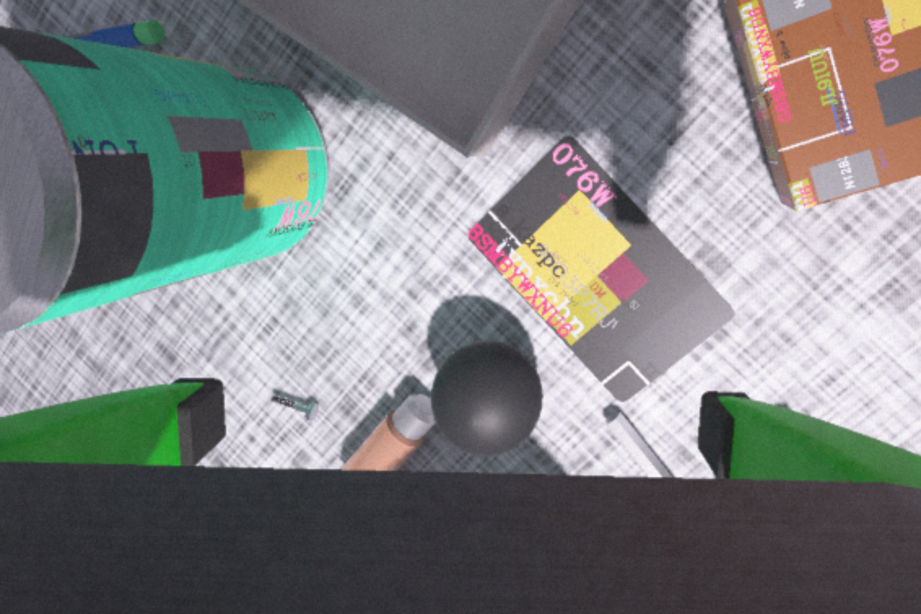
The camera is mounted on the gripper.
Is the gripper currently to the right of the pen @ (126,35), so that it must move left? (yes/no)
yes
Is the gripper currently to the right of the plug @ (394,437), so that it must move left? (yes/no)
yes
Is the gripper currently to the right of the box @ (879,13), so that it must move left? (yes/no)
no
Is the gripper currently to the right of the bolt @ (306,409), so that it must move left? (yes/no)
yes
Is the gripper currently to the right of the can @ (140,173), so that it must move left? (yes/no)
yes
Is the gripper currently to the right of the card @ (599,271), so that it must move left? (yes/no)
no
